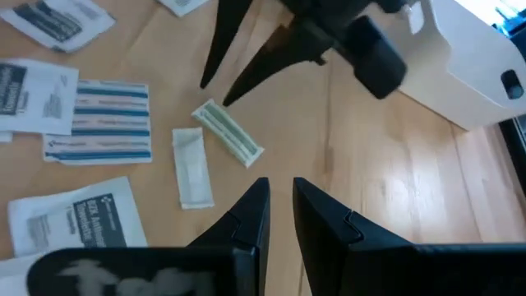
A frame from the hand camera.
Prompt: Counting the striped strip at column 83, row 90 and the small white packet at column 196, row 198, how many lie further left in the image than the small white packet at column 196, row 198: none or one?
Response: one

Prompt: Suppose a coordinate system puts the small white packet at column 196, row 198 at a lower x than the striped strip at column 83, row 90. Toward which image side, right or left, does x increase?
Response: left

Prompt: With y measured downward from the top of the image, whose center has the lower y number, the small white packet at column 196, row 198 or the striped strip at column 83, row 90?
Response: the striped strip

